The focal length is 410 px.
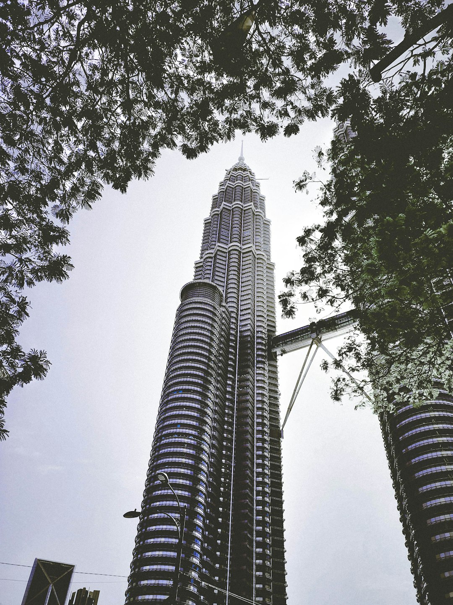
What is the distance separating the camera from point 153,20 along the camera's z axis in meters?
8.41

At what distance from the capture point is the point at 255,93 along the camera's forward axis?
9773 millimetres

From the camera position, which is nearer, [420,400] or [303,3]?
[303,3]

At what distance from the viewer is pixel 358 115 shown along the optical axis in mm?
8562

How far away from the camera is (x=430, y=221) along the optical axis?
7.47 m

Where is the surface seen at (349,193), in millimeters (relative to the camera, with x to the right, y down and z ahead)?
(2871, -2528, 9523)

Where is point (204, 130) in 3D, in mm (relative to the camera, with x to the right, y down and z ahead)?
(-538, -4274, 10164)

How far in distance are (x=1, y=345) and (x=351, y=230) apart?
793 centimetres

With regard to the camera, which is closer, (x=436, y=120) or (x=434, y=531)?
(x=436, y=120)

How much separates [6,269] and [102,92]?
14.2 feet

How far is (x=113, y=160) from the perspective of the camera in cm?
953

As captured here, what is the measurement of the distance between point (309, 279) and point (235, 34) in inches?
236

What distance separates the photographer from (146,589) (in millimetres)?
65625

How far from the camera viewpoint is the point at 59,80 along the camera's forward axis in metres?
8.10

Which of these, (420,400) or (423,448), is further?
(423,448)

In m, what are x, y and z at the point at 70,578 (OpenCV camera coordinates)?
(-3.97, 7.03, 10.41)

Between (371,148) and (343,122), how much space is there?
166cm

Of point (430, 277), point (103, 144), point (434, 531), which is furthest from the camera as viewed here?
point (434, 531)

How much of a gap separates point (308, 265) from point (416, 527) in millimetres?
78744

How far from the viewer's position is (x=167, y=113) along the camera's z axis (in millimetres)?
9812

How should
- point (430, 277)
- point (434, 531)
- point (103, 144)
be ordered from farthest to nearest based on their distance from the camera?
point (434, 531), point (103, 144), point (430, 277)

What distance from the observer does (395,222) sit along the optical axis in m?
7.32

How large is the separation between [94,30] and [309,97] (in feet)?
16.1
